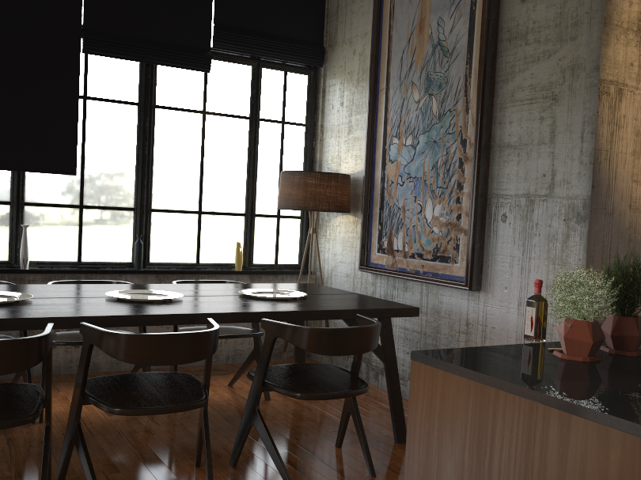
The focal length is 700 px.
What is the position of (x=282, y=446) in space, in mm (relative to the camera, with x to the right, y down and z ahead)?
(-264, 1455, 4920)

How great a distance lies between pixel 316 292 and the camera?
5.80 metres

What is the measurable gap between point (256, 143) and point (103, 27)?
189cm

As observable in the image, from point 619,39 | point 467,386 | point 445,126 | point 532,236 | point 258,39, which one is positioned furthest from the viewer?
point 258,39

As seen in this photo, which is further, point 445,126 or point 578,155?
point 445,126

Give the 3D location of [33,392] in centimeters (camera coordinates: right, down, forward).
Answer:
(-156, 83, 383)

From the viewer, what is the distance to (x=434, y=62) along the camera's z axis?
6.09 metres

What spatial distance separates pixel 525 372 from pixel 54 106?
5.76 meters

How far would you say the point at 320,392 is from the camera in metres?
4.22

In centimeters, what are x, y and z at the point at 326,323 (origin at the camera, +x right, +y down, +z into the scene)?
(6, 87, 729)

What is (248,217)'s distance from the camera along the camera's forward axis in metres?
7.59

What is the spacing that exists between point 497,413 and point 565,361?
38 cm

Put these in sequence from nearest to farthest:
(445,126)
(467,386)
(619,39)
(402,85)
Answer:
(467,386)
(619,39)
(445,126)
(402,85)

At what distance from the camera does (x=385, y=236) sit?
262 inches

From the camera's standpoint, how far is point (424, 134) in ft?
20.3

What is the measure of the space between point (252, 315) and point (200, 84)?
3.57 m

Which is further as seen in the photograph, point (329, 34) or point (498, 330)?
point (329, 34)

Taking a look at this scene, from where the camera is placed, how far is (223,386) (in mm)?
6517

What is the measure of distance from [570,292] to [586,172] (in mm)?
2948

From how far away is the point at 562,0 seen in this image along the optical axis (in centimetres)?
496

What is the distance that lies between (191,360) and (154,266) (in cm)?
353

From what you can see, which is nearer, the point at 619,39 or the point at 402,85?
the point at 619,39

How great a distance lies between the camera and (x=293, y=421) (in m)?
5.54
